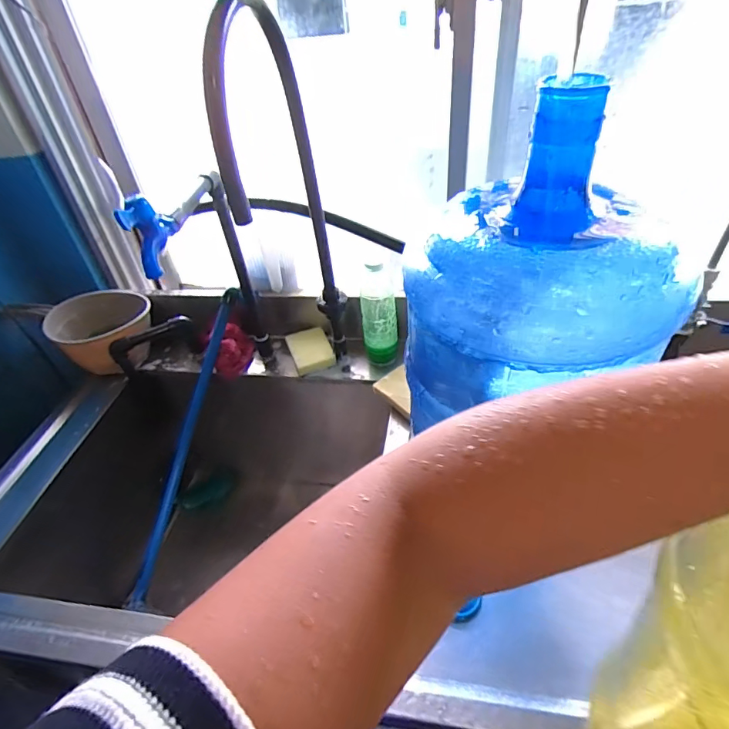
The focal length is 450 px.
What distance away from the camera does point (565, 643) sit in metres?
0.52

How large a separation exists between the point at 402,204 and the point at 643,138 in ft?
1.26

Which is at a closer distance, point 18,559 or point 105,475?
point 18,559

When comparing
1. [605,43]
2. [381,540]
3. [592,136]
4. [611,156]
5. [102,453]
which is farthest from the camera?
[102,453]

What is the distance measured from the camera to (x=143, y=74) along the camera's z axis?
2.753 feet

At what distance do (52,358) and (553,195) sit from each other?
2.936 feet

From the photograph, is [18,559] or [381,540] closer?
[381,540]

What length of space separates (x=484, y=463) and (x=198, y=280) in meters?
1.02

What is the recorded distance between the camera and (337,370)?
33.22 inches

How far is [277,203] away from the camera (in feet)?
2.53

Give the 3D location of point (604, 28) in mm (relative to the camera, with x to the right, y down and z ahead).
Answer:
(322, -451, 604)

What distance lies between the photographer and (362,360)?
0.87 metres

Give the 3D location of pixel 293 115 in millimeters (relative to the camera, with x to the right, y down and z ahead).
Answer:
(-89, -311, 563)

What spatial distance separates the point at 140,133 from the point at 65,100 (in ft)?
0.40

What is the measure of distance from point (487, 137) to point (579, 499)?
0.69 metres

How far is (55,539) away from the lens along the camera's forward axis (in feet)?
2.30

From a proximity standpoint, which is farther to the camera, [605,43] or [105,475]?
[105,475]

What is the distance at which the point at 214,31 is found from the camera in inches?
15.34

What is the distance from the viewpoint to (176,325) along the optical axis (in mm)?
860

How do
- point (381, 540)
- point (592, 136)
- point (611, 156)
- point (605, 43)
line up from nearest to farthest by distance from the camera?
point (381, 540), point (592, 136), point (605, 43), point (611, 156)

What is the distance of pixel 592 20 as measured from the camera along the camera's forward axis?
1.960ft

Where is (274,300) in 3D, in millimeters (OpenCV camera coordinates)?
(-170, -122, 854)

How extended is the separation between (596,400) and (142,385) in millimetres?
800
